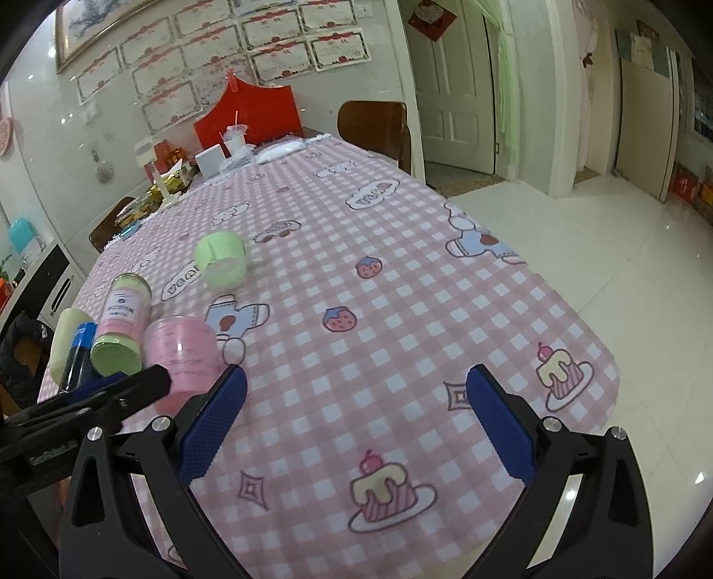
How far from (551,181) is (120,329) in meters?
2.283

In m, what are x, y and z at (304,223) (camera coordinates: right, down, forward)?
(-0.070, -0.089, 0.362)

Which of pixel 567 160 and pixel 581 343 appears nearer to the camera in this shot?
pixel 581 343

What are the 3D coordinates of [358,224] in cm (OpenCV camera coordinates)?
(0.4, -8.0, 33.2)

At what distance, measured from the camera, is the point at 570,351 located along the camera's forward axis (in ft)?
0.520

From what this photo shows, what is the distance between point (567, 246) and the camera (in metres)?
1.219

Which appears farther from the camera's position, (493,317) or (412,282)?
(412,282)

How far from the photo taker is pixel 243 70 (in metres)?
0.849

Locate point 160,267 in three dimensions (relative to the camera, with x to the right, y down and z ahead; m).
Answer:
(-0.338, -0.038, 0.388)

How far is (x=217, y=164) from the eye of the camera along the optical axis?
75.3cm

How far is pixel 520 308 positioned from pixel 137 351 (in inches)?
14.22

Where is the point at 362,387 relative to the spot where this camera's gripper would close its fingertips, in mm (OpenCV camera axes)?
(4, 32, 55)

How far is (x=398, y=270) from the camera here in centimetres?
26.0

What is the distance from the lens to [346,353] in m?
0.207

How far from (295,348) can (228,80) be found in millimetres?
1078

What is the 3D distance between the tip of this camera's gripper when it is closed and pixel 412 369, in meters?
0.071

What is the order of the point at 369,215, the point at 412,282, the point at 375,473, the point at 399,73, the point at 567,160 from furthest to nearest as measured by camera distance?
the point at 567,160
the point at 399,73
the point at 369,215
the point at 412,282
the point at 375,473

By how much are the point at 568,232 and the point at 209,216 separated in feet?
5.938

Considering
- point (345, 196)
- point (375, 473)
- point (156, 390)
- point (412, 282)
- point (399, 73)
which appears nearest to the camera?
point (156, 390)

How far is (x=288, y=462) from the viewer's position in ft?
0.499

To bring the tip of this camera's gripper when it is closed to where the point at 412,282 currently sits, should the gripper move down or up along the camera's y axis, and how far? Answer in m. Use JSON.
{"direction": "up", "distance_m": 0.043}

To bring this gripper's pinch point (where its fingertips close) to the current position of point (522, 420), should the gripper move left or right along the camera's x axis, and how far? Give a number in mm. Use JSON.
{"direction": "right", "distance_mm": 52}

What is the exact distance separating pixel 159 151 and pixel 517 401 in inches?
51.38

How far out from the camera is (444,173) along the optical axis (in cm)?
206.5

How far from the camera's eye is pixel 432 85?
1.712 metres

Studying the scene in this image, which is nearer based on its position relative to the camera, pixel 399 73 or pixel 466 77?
pixel 399 73

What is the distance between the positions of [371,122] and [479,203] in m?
1.231
